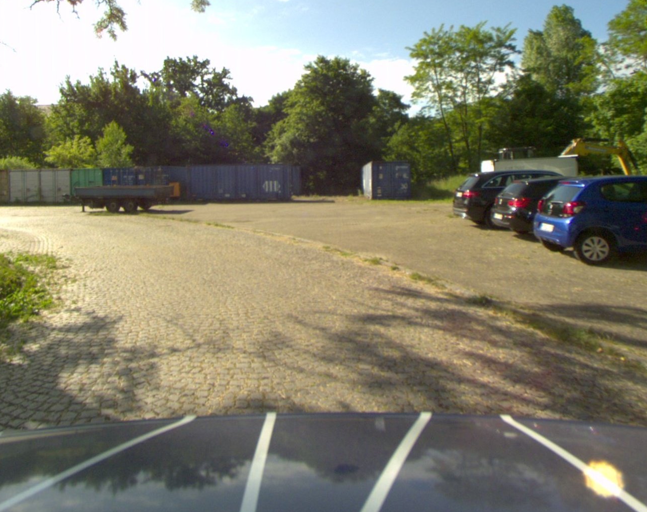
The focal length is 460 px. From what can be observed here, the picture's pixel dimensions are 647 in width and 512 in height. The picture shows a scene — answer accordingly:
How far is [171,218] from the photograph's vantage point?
20.6 m

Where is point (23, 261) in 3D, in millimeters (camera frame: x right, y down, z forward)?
(-6718, 145, 9617)

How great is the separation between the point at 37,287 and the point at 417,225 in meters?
12.4

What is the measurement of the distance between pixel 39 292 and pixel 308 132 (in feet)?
133

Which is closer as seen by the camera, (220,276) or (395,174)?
(220,276)

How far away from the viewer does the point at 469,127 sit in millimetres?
42539

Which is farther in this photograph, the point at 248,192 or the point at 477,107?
the point at 477,107

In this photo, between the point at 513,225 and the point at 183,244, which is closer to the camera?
the point at 513,225

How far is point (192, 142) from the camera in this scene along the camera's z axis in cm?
5298

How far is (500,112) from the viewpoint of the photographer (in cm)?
3773

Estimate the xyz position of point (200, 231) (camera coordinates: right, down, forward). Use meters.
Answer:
(-4.21, -0.84, 15.07)

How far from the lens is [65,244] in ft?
39.4

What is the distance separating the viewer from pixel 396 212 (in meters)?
22.5

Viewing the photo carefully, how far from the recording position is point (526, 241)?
12.1m

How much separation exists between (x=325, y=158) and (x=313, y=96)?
6313 millimetres

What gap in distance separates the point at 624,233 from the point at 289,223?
11749 mm

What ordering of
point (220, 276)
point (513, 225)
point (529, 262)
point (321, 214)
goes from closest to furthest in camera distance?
point (220, 276)
point (529, 262)
point (513, 225)
point (321, 214)

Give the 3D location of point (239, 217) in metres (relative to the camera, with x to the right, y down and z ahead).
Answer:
(-3.90, -1.76, 20.44)

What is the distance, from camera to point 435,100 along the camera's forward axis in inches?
1750

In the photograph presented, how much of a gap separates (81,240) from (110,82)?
4440 cm

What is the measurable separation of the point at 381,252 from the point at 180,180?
2318 centimetres

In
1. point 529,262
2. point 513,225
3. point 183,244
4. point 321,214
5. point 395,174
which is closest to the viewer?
point 529,262

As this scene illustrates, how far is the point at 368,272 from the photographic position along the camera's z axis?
865cm
